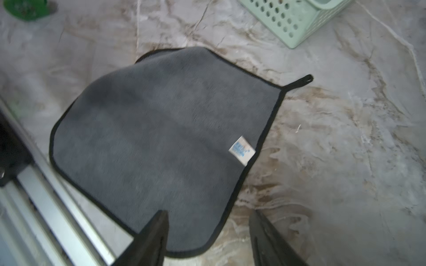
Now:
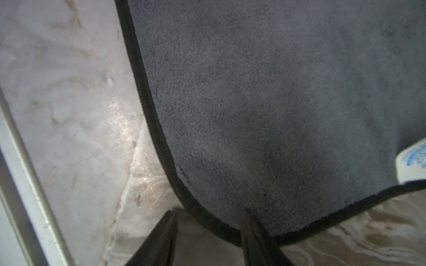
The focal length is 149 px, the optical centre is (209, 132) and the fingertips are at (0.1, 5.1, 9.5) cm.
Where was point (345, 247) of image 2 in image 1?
[249, 209]
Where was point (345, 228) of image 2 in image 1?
[245, 200]
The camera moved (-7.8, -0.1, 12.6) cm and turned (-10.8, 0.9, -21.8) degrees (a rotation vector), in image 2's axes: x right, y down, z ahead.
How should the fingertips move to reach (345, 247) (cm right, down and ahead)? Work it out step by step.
In image 1: (249, 209)
Lens distortion: small
With the camera's turn undone = (249, 209) rotated by (10.8, -0.9, 21.8) degrees = (220, 185)
Disparity in x = 220 − 345 = -125 px
Pixels from centre = 220 − 209 = 11 px
Depth = (focal length × move right − pixels from centre × move ahead) ÷ disparity = (149 × (-7.8) − 11 × 12.6) ÷ (-125) = (-1162.2 − 138.6) ÷ (-125) = -1300.8 ÷ (-125) = 10.4 cm
Right of the camera ≈ 9.5 cm
Down from the camera ≈ 7.5 cm
Offset = (right, down, depth) − fingertips = (9.5, 7.5, 10.4) − (0.1, 5.1, 9.5) = (9.4, 2.4, 0.9) cm
Between the fingers? no
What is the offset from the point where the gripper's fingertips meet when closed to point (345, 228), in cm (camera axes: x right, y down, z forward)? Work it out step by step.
In image 1: (245, 200)
Lens distortion: small
With the camera's turn undone = (245, 200) rotated by (10.8, -0.9, 21.8) degrees = (219, 176)
Disparity in x = 219 − 345 = -126 px
Pixels from centre = 219 − 209 = 10 px
Depth = (focal length × move right − pixels from centre × move ahead) ÷ disparity = (149 × (-7.8) − 10 × 12.6) ÷ (-126) = (-1162.2 − 126) ÷ (-126) = -1288.2 ÷ (-126) = 10.2 cm
Right of the camera ≈ 9.3 cm
Down from the camera ≈ 6.2 cm
Offset = (right, down, depth) − fingertips = (9.3, 6.2, 10.2) − (0.1, 5.1, 9.5) = (9.2, 1.1, 0.7) cm
Between the fingers? no
